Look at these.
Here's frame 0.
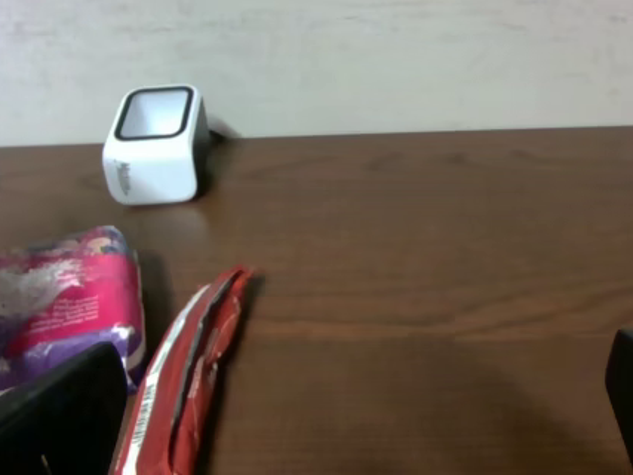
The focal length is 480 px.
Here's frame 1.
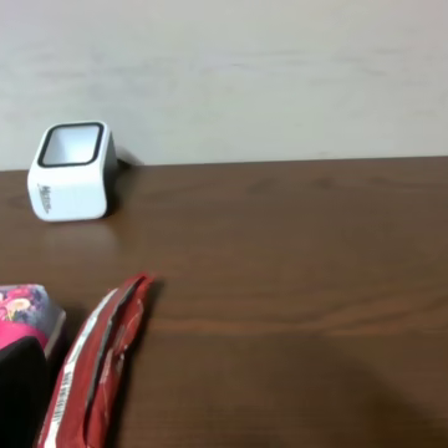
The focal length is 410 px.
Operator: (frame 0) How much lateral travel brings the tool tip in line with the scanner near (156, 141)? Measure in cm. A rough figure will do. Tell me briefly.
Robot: Maybe 19 centimetres to the left.
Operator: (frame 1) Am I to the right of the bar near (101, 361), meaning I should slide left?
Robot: yes
